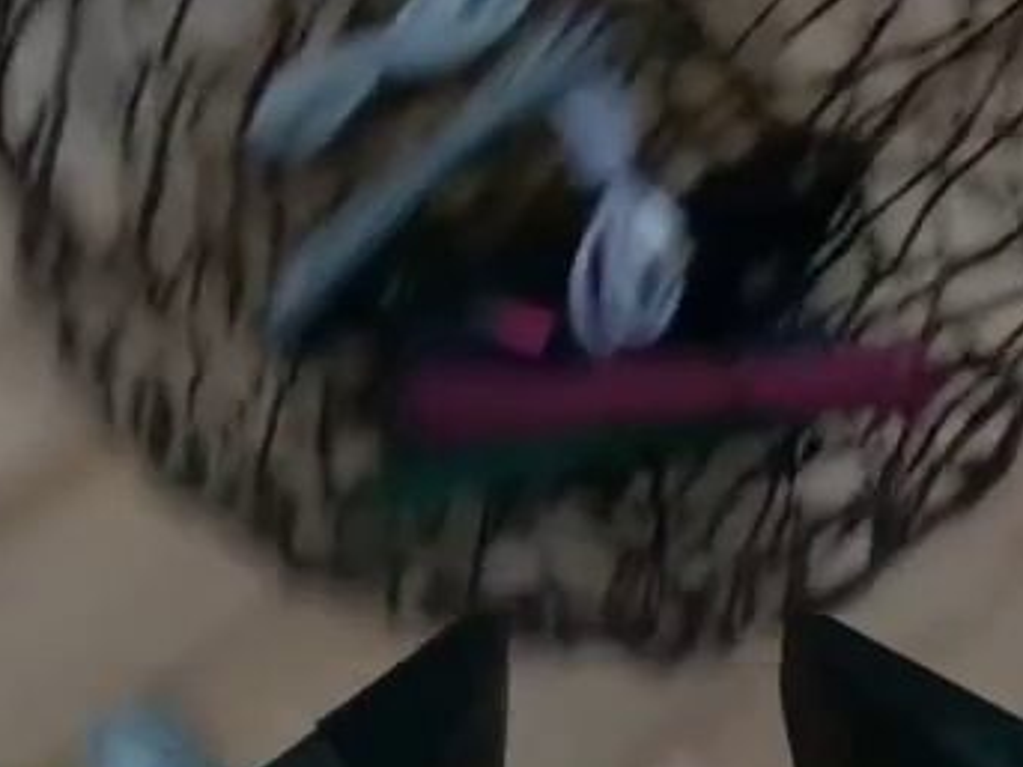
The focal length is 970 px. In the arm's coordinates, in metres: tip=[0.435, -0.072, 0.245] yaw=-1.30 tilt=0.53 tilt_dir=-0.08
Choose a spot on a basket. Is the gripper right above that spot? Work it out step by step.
Basket: pixel (878, 52)
Spot straight below the gripper: (465, 645)
Error right in the picture ≈ 0.164 m
Error up in the picture ≈ 0.242 m
Picture right, in the arm's axes = (cos(yaw), sin(yaw)) = (cos(-1.30), sin(-1.30)) = (0.267, -0.964)
Picture up, in the arm's axes = (-sin(yaw), cos(yaw)) = (0.964, 0.267)
Move = error right · picture right + error up · picture up = 0.164 · (0.267, -0.964) + 0.242 · (0.964, 0.267) = (0.277, -0.093) m
Target = tip + move = (0.435, -0.072) + (0.277, -0.093) = (0.712, -0.165) m
Distance to move = √(0.277² + (-0.093)²) = 0.292 m
Lined up (within 0.02 m)? 0.292 ≥ 0.02, so no
